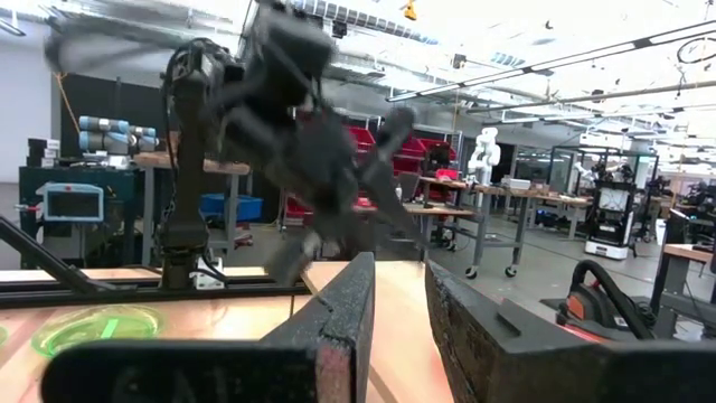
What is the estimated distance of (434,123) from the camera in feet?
18.04

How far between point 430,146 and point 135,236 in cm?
353.0

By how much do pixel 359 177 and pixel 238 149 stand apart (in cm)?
11.5

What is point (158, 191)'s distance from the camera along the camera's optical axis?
8.374 feet

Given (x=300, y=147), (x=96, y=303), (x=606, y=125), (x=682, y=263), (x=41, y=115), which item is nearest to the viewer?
(x=300, y=147)

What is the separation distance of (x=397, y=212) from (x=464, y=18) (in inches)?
178.09

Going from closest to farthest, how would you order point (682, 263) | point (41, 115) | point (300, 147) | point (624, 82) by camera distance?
1. point (300, 147)
2. point (682, 263)
3. point (41, 115)
4. point (624, 82)

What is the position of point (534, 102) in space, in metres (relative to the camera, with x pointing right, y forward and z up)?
(2.597, 5.375, 1.502)

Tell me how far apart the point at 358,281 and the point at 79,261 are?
9.431ft

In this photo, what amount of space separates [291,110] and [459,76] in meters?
5.39

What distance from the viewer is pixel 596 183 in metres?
5.23

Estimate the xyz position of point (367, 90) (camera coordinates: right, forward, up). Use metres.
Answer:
(0.115, 5.324, 1.661)

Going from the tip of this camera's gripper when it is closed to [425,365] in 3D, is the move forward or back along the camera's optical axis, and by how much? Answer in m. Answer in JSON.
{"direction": "forward", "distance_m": 0.160}

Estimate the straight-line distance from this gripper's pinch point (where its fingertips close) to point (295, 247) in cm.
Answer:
19.4

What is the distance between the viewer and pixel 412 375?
0.834ft

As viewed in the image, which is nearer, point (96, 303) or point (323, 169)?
point (323, 169)

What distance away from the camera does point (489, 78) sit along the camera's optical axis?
510.6cm

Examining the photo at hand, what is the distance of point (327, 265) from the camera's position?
481 millimetres

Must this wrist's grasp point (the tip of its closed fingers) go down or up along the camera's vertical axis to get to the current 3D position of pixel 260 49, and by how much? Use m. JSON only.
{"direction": "up", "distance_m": 0.139}

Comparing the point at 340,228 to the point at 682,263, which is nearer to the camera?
the point at 340,228

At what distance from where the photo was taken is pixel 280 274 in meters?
0.29

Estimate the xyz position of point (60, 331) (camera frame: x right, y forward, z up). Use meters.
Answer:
(-0.425, 0.511, -0.182)

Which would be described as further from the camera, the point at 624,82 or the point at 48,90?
the point at 624,82

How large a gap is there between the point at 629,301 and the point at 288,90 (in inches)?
77.34

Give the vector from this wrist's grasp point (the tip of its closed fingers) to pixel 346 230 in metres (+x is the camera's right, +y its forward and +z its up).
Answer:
(-0.022, 0.189, -0.003)

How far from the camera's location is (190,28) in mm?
4263

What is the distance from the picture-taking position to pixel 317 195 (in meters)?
0.30
